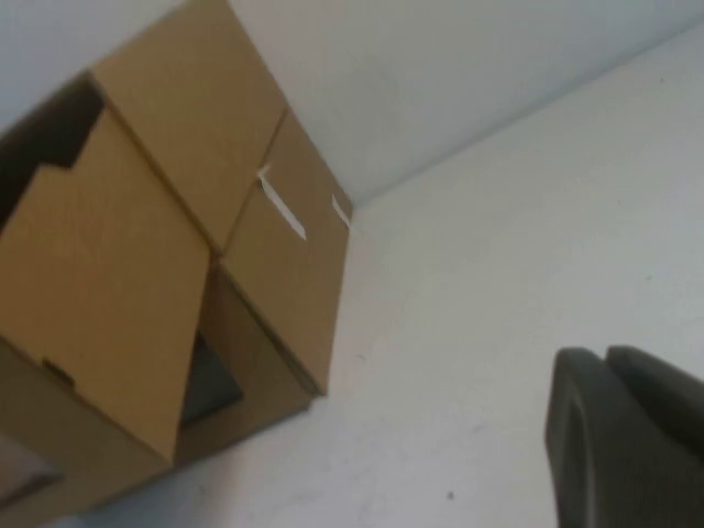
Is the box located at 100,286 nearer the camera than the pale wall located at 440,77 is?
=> Yes.
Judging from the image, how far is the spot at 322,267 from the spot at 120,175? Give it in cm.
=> 27 centimetres.
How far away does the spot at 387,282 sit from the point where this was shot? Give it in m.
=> 0.64 metres.
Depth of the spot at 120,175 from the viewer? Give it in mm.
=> 425 millimetres.
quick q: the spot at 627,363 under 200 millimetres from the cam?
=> Yes.
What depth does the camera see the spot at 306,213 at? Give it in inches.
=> 27 inches.
